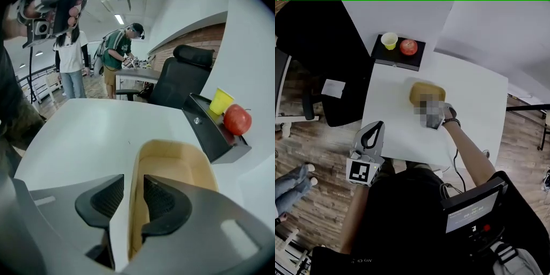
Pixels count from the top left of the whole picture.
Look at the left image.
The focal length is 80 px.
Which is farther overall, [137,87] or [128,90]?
[137,87]

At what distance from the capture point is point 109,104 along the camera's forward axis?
25.3 centimetres

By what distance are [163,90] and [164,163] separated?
70.8cm

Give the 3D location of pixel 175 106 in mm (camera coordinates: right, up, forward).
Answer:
(298, 243, 583)

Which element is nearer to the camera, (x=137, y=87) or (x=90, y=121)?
(x=90, y=121)

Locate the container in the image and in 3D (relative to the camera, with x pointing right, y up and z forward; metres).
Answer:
(175, 166), at (0.076, -0.058, 0.148)

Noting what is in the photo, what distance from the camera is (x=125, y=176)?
0.442 ft

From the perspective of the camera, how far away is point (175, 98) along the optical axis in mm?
572

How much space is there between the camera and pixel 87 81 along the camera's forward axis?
8.925 feet

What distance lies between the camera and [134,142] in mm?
181

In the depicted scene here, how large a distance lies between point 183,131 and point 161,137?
8.3cm

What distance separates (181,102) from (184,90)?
96 millimetres

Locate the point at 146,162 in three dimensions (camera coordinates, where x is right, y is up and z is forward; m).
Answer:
(0.016, -0.046, 0.145)

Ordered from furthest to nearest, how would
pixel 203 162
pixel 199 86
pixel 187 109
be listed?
pixel 199 86 → pixel 187 109 → pixel 203 162

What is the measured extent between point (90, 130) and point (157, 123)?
0.596ft

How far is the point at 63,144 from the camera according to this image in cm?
14.5

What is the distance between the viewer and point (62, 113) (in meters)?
0.20

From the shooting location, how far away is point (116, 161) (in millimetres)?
148
